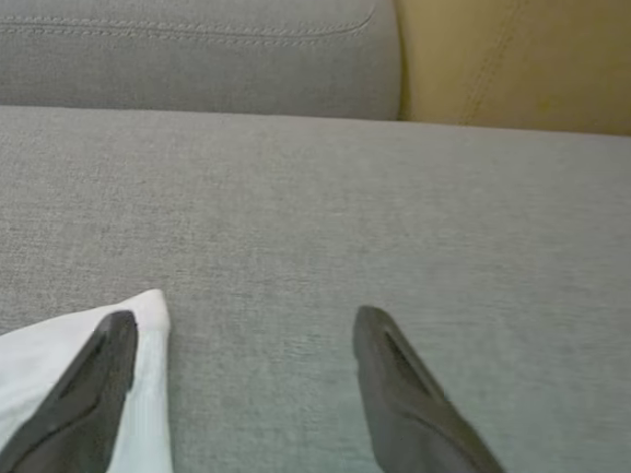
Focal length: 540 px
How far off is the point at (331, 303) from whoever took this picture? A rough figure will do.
roughly 20 cm
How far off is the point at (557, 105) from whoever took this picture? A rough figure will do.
roughly 37 cm
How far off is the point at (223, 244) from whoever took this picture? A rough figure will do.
roughly 22 cm
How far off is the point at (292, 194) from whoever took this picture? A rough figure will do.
roughly 24 cm
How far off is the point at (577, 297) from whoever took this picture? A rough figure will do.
roughly 23 cm
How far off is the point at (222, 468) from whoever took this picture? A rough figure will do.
roughly 16 cm
